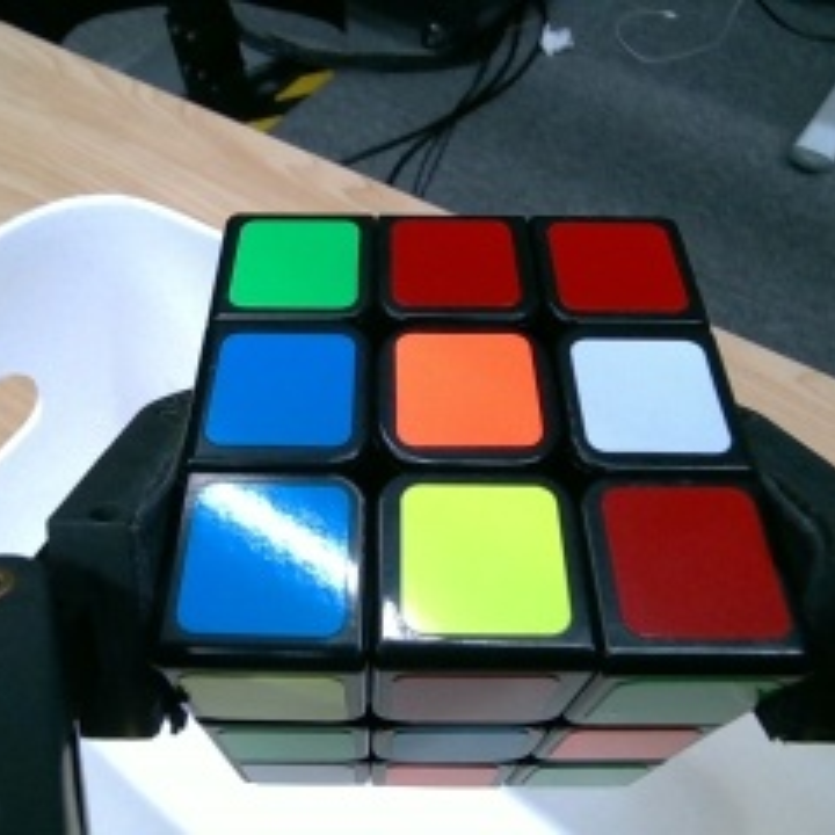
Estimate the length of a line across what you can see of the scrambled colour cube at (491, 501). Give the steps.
Real size ~ 6.2 cm
Opposite edges: (182, 501), (763, 501)
Size in pixels = 763 - 182 = 581 px
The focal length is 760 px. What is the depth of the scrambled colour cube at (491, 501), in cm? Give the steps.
Depth = focal length * real size / size in pixels = 760 * 6.2 / 581 = 8.1 cm
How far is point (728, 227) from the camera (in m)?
1.240
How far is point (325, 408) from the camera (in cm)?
8.6
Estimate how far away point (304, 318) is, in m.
0.093
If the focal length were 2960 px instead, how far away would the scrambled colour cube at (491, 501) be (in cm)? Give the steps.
Depth = focal length * real size / size in pixels = 2960 * 6.2 / 581 = 31.6 cm
